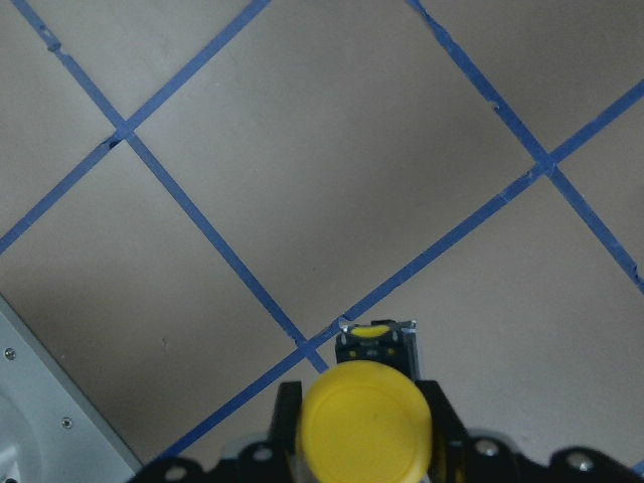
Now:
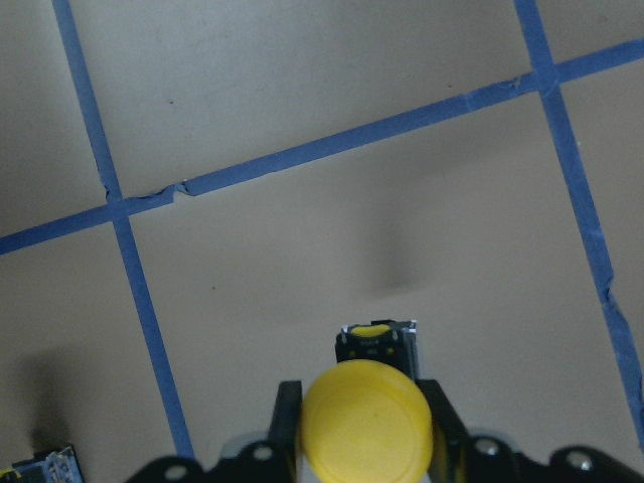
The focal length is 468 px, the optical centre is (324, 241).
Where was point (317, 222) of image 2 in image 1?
[439, 306]
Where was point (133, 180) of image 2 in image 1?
[307, 326]
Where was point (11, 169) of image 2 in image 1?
[221, 351]
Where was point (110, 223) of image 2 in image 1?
[303, 359]
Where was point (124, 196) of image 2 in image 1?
[305, 338]
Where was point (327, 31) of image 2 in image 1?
[395, 187]
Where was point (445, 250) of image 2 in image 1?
[527, 291]
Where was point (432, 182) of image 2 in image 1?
[502, 253]
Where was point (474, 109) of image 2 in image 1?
[509, 199]
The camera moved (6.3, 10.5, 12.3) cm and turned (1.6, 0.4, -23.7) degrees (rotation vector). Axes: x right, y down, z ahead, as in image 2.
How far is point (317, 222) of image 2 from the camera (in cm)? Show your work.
In image 1: (439, 306)
Lens distortion: small
With the camera's turn undone = (439, 306) rotated by (-1.6, -0.4, 23.7) degrees = (398, 359)
Disparity in y = 359 - 222 = 137 px
Pixels from centre = 359 - 241 = 118 px
Depth = (focal length * move down - pixels from centre * move ahead) / disparity = (468 * 10.5 - 118 * 12.3) / 137 = (4914 - 1451.4) / 137 = 3462.6 / 137 = 25.3 cm
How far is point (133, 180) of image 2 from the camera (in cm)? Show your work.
In image 1: (307, 326)
Lens distortion: small
With the camera's turn undone = (307, 326) rotated by (-1.6, -0.4, 23.7) degrees = (268, 324)
Disparity in y = 324 - 180 = 144 px
Pixels from centre = 324 - 241 = 83 px
Depth = (focal length * move down - pixels from centre * move ahead) / disparity = (468 * 10.5 - 83 * 12.3) / 144 = (4914 - 1020.9) / 144 = 3893.1 / 144 = 27.0 cm
